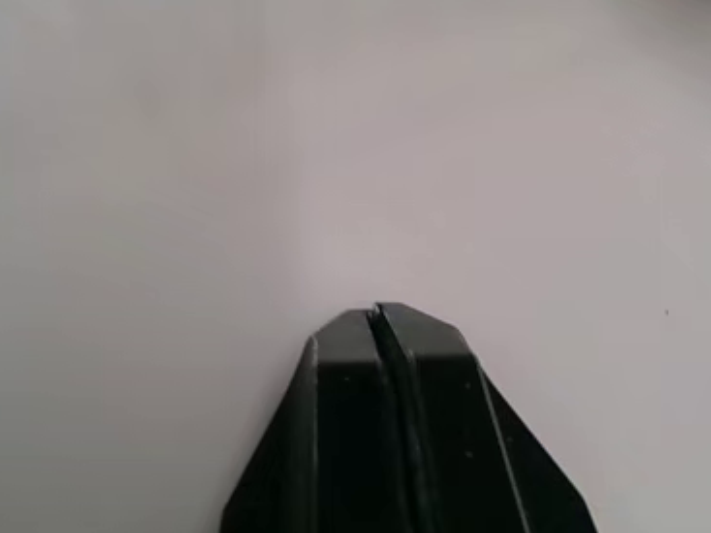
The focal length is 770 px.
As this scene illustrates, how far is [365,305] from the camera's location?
10.3 centimetres

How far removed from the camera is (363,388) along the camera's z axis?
0.07 m

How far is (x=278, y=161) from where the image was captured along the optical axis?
0.11 m

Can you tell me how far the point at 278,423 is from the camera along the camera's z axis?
0.08 meters

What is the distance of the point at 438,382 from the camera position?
2.79 inches

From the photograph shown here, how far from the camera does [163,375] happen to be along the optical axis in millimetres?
94

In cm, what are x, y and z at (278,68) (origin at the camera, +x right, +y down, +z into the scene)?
(-1.2, -3.2, 12.2)

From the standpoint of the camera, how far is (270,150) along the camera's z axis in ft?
0.37

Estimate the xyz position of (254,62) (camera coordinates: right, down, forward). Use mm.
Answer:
(-16, -32, 122)

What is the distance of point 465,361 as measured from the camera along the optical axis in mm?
75

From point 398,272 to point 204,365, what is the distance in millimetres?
29

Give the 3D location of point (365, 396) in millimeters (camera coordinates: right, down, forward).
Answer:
(1, 12, 71)

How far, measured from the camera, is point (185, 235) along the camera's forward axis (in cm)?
10.5
